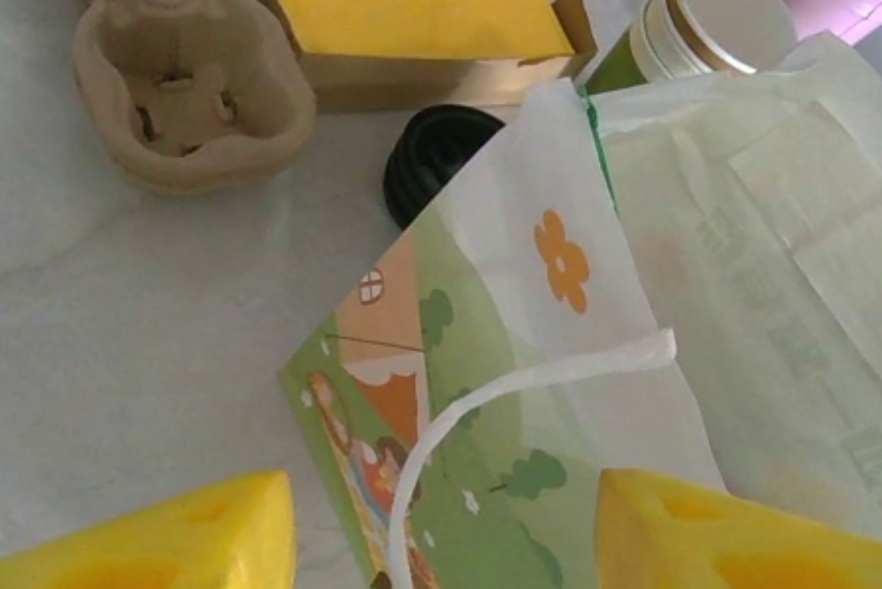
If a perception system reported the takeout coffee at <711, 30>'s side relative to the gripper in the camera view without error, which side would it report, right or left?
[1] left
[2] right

[2] right

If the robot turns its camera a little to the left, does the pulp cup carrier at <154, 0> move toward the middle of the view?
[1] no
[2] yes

[2] yes

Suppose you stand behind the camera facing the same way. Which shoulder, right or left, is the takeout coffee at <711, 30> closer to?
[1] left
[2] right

[2] right

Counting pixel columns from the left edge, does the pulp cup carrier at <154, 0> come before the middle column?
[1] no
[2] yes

[2] yes

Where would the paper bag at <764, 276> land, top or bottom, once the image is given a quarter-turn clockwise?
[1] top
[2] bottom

[2] bottom

